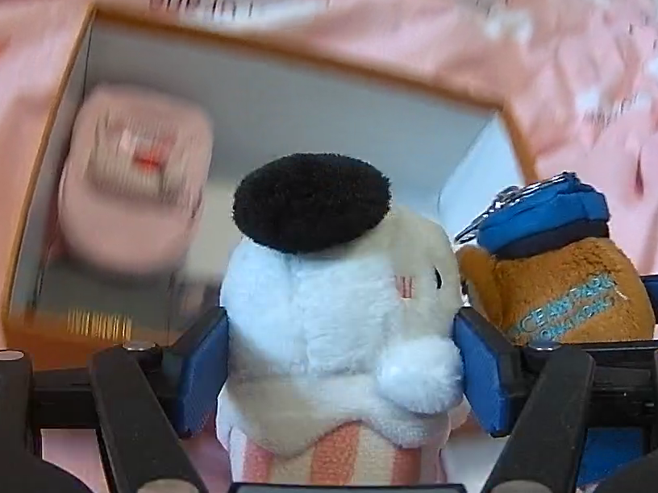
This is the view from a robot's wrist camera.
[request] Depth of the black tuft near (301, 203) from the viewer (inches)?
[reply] 5.3 in
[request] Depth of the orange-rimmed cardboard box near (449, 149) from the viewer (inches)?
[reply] 17.9 in
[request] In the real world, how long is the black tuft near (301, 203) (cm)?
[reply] 3.6 cm
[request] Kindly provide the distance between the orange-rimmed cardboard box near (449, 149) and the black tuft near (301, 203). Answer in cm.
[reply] 33.1 cm
